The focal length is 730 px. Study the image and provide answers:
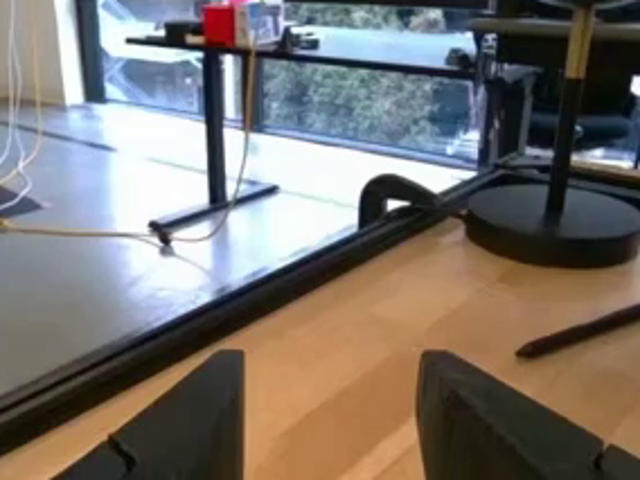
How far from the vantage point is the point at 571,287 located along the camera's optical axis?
58.5 cm

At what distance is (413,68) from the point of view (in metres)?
2.113

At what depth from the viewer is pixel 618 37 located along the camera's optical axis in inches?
40.29

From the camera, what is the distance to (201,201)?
318.4 cm

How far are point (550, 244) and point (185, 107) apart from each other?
3.968 m

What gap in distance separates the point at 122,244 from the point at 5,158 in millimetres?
1432

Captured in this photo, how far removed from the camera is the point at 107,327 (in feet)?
7.070

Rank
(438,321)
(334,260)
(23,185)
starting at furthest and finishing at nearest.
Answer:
(23,185) > (334,260) > (438,321)

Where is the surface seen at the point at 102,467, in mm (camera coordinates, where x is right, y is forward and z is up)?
(-21, 68, -22)

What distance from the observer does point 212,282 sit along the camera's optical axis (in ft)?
7.996

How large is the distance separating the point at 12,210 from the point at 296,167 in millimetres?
1368

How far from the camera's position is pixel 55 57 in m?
4.449

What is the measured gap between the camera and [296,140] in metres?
4.042

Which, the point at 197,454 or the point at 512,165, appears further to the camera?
the point at 512,165

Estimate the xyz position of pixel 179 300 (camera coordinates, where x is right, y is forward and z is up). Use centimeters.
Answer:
(-45.6, 231.0, -19.6)

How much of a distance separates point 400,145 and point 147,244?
1.475 m

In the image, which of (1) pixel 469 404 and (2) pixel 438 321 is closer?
(1) pixel 469 404

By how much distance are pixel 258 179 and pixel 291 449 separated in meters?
3.154

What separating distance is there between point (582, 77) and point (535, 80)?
193.1cm

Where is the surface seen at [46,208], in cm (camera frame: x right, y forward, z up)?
(-119.8, 309.9, 13.8)

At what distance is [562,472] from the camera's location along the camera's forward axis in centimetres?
7.0

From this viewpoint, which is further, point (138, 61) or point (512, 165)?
point (138, 61)

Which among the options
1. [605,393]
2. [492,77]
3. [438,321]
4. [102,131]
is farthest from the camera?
[102,131]
